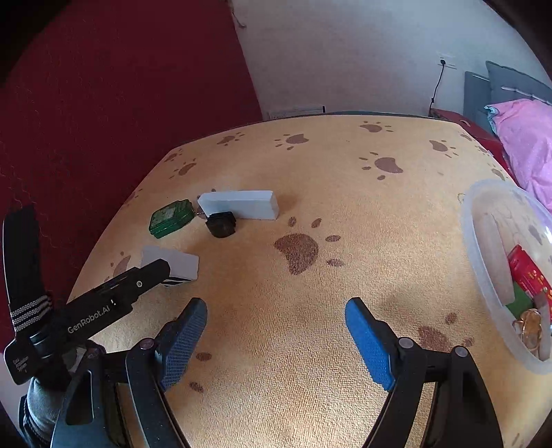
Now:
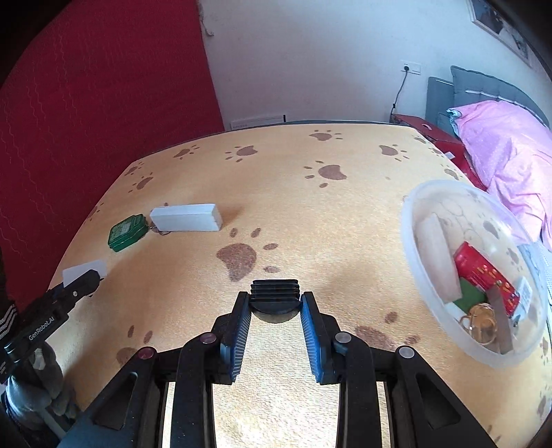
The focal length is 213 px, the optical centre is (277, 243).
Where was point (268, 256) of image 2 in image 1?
[331, 248]
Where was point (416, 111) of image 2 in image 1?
[454, 106]
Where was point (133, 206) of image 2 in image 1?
[175, 192]
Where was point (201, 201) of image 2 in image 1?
[256, 188]
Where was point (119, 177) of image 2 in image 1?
[158, 164]
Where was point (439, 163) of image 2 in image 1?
[485, 162]
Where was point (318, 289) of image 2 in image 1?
[383, 286]
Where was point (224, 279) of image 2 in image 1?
[283, 271]
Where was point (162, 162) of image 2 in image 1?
[205, 149]
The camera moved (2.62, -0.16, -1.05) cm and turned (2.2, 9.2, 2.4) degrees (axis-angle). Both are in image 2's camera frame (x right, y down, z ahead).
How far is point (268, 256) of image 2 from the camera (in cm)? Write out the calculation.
Same point in image 1: (331, 248)
Lens distortion: small
With the camera's turn undone = (331, 248) rotated by (-2.2, -9.2, -2.4) degrees = (296, 254)
Parallax in x = 296 - 268 = 28 px
Pixels from centre = 296 - 277 = 19 px
Depth = (focal length * move right - pixels from centre * move ahead) / parallax = (213 * 2.62 - 19 * (-1.05)) / 28 = (558.06 - (-19.95)) / 28 = 578.01 / 28 = 20.6 cm
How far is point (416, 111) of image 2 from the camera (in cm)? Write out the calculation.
Same point in image 1: (454, 106)
Lens distortion: too large to triangulate
Depth ≈ 110.6 cm
